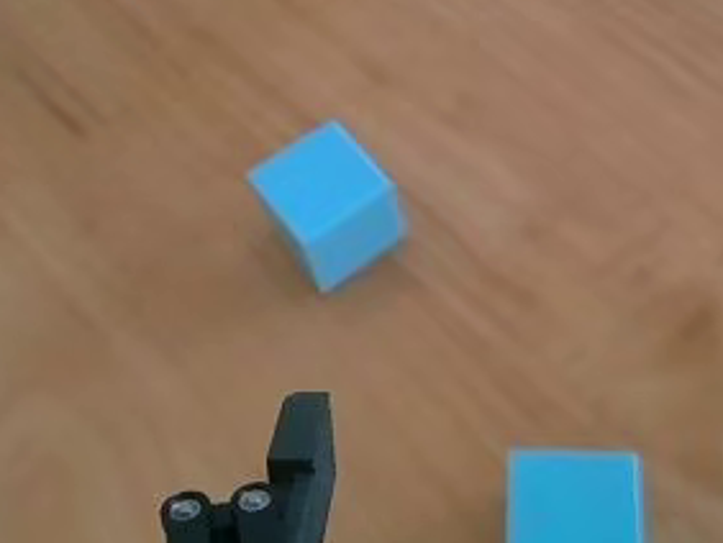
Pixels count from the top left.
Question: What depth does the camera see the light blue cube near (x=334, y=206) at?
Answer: 276 mm.

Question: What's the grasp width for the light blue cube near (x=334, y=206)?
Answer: It's about 31 mm across.

